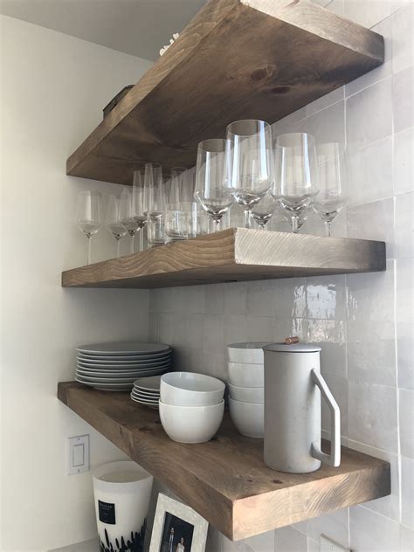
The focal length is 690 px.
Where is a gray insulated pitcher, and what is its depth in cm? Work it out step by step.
Pixel: (297, 410)
Endpoints: (290, 345), (303, 472)
Size in the image = sqrt((303 - 290)^2 + (472 - 345)^2) = 128 px
Physical size ≈ 22.2 cm
Depth = focal length * physical size / size in the image = 690 * 22.2 / 128 = 119.7 cm
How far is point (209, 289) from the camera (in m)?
1.820
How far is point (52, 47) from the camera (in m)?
2.073
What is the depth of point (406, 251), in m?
1.231
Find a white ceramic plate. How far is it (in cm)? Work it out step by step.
Pixel: (123, 348)
Endpoints: (76, 349), (169, 348)
Size in the image = sqrt((169 - 76)^2 + (349 - 348)^2) = 93 px
Physical size ≈ 27.8 cm
Depth = focal length * physical size / size in the image = 690 * 27.8 / 93 = 206.3 cm
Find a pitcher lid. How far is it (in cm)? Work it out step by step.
Pixel: (292, 348)
Endpoints: (263, 348), (320, 348)
Size in the image = 320 - 263 = 57 px
Physical size ≈ 10.0 cm
Depth = focal length * physical size / size in the image = 690 * 10.0 / 57 = 121.1 cm
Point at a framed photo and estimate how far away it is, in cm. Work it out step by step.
Pixel: (177, 527)
Endpoints: (155, 509), (203, 550)
Size in the image = sqrt((203 - 155)^2 + (550 - 509)^2) = 63 px
Physical size ≈ 16.6 cm
Depth = focal length * physical size / size in the image = 690 * 16.6 / 63 = 181.8 cm
